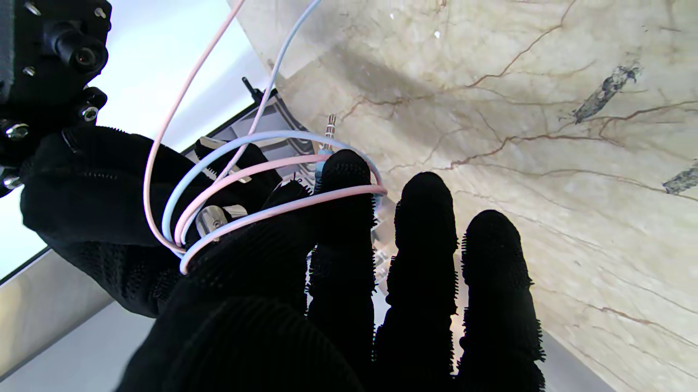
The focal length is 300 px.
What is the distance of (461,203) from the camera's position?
0.356 meters

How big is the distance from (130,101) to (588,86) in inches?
65.41

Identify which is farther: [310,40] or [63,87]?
[310,40]

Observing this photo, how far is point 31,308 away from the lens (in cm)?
76.9

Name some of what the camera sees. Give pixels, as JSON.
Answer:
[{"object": "pink-and-blue cable", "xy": [263, 164]}]

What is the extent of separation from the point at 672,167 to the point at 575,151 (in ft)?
0.151

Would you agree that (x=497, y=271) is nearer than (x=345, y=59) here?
Yes

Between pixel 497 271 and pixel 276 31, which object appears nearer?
pixel 497 271

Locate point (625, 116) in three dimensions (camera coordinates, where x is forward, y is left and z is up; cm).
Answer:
(14.7, -14.2, 4.5)

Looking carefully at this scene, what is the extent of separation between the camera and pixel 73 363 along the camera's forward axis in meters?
0.635

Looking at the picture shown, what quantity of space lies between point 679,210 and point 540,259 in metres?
0.147

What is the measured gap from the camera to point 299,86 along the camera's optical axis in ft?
2.027

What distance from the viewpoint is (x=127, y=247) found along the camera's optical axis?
0.407 ft

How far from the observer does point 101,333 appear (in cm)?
65.9

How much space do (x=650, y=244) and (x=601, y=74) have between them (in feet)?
0.371

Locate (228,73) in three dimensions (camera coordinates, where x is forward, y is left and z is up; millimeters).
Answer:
(1444, 543, 644)

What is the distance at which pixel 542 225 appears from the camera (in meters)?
0.255

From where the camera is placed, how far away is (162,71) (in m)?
1.321
